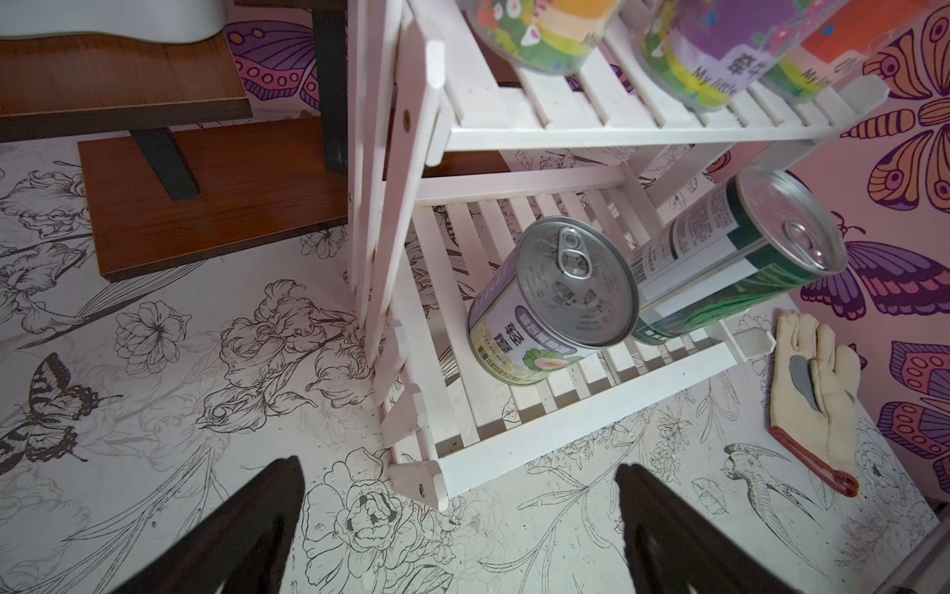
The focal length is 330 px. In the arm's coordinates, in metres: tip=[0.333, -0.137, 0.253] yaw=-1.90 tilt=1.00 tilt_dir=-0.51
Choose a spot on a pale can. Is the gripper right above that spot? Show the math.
Pale can: at (552, 310)
Going straight down, the gripper lands at: (385, 485)
Error right in the image ≈ 0.056 m
Error up in the image ≈ 0.071 m
Image right, in the arm's axes = (cos(yaw), sin(yaw)) = (cos(-1.90), sin(-1.90)) = (-0.323, -0.946)
Image up, in the arm's axes = (-sin(yaw), cos(yaw)) = (0.946, -0.323)
Move = error right × image right + error up × image up = 0.056 × (-0.323, -0.946) + 0.071 × (0.946, -0.323) = (0.049, -0.076) m
Target = tip + move = (0.333, -0.137) + (0.049, -0.076) = (0.382, -0.213) m
Distance to move = √(0.049² + (-0.076)²) = 0.090 m
Lined up (within 0.02 m)? 0.090 ≥ 0.02, so no
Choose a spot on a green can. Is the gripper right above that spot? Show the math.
Green can: at (753, 242)
Going straight down, the gripper lands at: (385, 485)
Error right in the image ≈ 0.167 m
Error up in the image ≈ 0.109 m
Image right, in the arm's axes = (cos(yaw), sin(yaw)) = (cos(-1.90), sin(-1.90)) = (-0.323, -0.946)
Image up, in the arm's axes = (-sin(yaw), cos(yaw)) = (0.946, -0.323)
Move = error right × image right + error up × image up = 0.167 × (-0.323, -0.946) + 0.109 × (0.946, -0.323) = (0.049, -0.193) m
Target = tip + move = (0.333, -0.137) + (0.049, -0.193) = (0.382, -0.330) m
Distance to move = √(0.049² + (-0.193)²) = 0.199 m
Lined up (within 0.02 m)? 0.199 ≥ 0.02, so no
